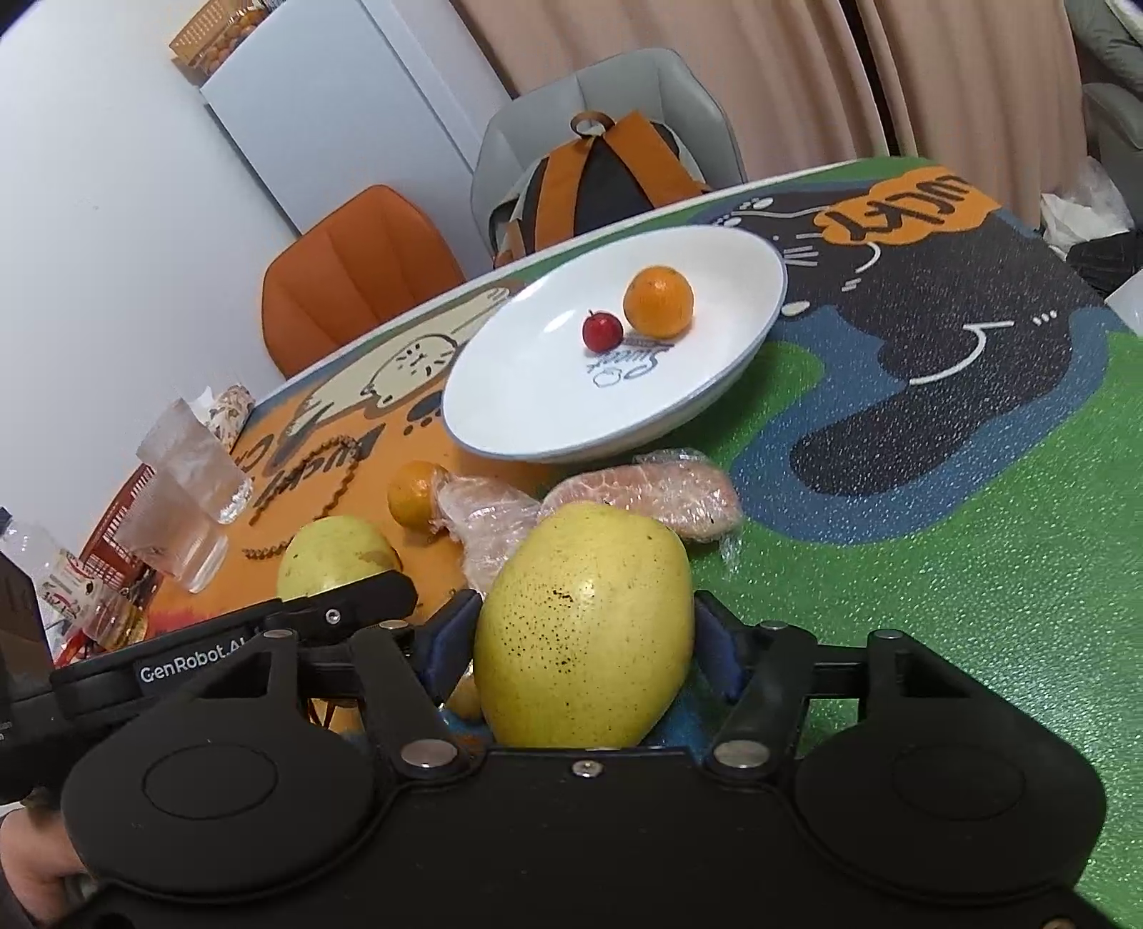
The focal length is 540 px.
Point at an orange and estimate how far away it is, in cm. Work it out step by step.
Position in the image: (661, 298)
Endpoints: (623, 302), (693, 302)
Size in pixels = 693 - 623 = 70 px
Real size ≈ 4.0 cm
Depth = focal length · real size / size in pixels = 540 · 4.0 / 70 = 30.9 cm
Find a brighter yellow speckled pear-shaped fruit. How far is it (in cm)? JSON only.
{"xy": [585, 630], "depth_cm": 11.0}
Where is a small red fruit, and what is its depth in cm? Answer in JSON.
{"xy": [601, 327], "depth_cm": 31.5}
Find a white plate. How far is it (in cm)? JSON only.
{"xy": [526, 391], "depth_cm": 32.4}
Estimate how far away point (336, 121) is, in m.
0.91
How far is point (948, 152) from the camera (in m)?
1.09
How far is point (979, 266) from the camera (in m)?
0.23
